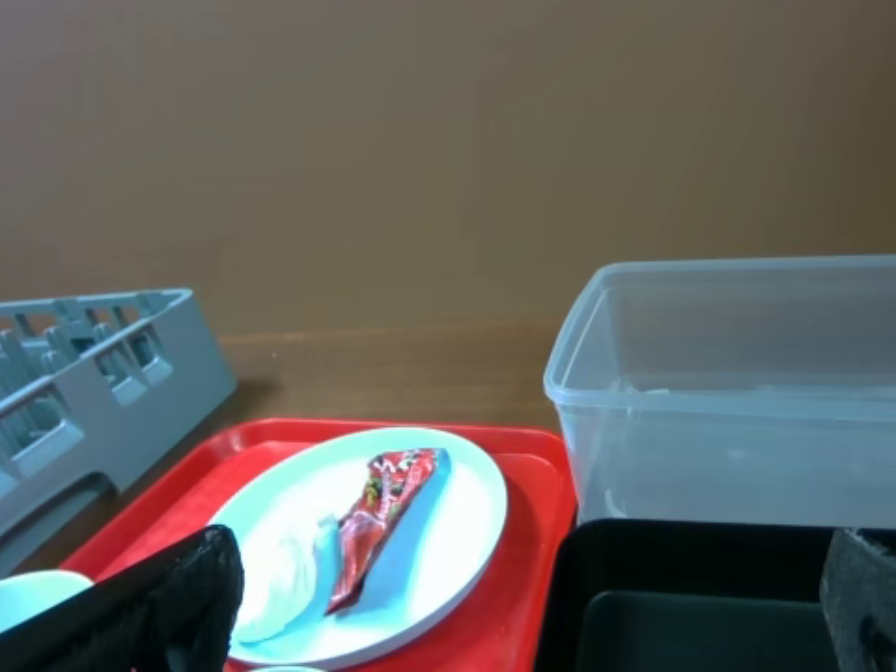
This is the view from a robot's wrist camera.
[request] Would taping a card over the left half of the image leave the black tray at [725, 598] mostly uncovered?
[reply] Yes.
[request] If the gripper swept sideways toward the white scrap at [286, 562], which of its sides, right or left, would the gripper reach last, as seen from the camera?
[reply] Left.
[request] Say someone nudges the white scrap at [286, 562] straight toward the middle of the picture. Would it slide right or left?
[reply] Right.
